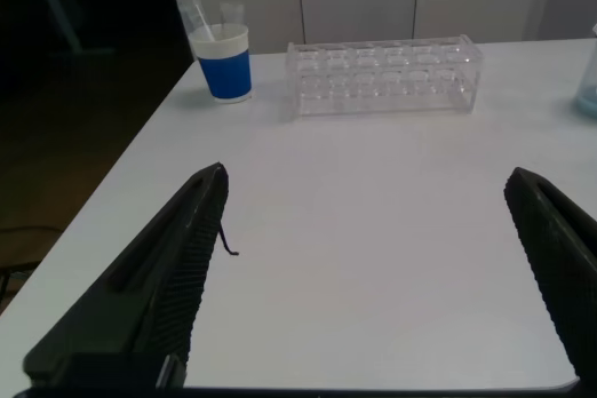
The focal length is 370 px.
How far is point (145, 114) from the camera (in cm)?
217.7
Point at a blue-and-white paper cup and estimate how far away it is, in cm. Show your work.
Position in the image: (222, 54)
Endpoints: (217, 24), (222, 102)
Size in pixels = √((222 - 217)² + (102 - 24)²) = 78 px
Physical size ≈ 10.7 cm
Distance = focal length × physical size / size in pixels = 370 × 10.7 / 78 = 50.8 cm
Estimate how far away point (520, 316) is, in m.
0.26
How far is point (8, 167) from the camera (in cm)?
184.6
